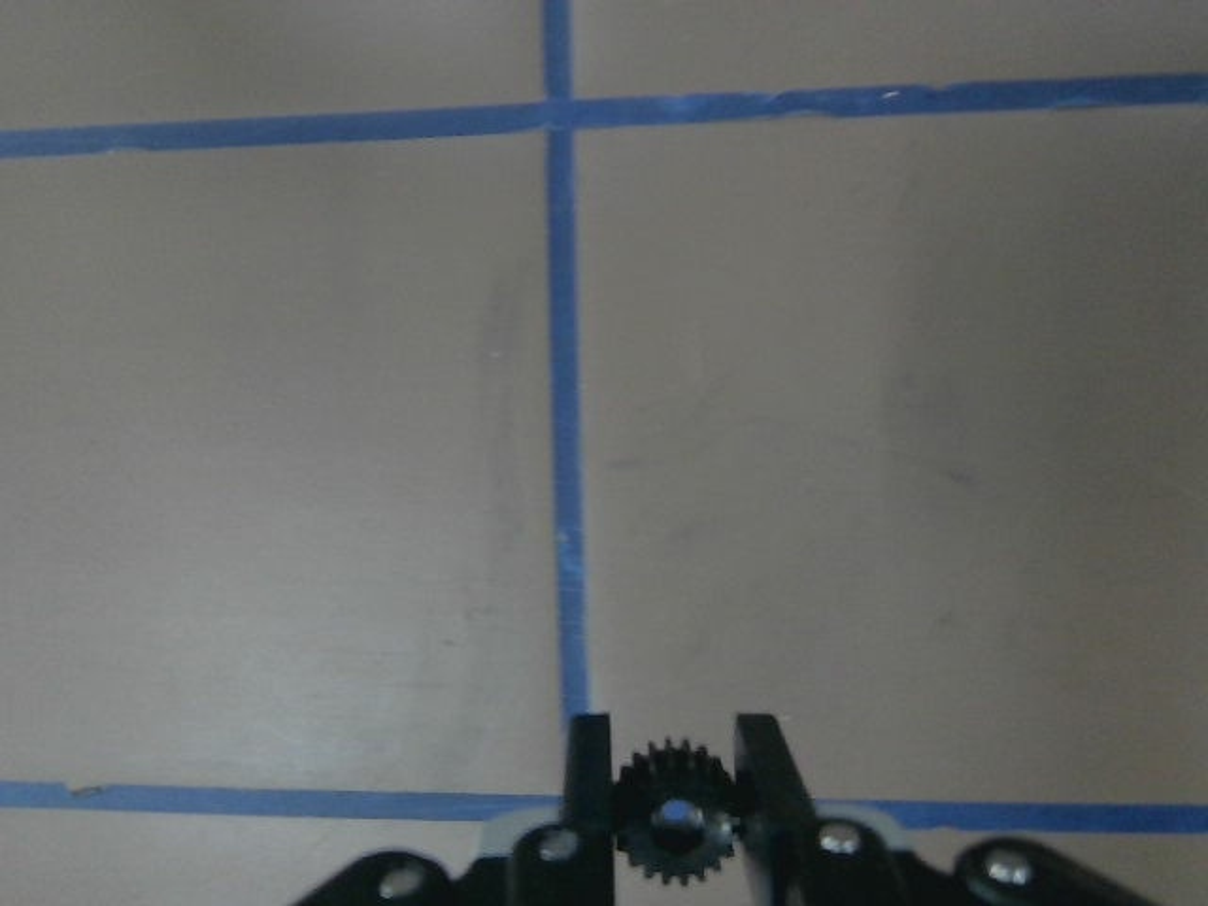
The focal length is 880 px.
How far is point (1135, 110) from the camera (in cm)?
28.4
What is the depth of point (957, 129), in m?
0.289
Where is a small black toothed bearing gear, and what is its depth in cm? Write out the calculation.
Pixel: (672, 793)
Endpoints: (616, 818), (733, 807)
Size in the image = sqrt((733 - 616)**2 + (818 - 807)**2) = 118 px
Real size ~ 1.7 cm
Distance from the camera = focal length * real size / size in the image = 880 * 1.7 / 118 = 12.7 cm
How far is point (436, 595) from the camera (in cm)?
30.8
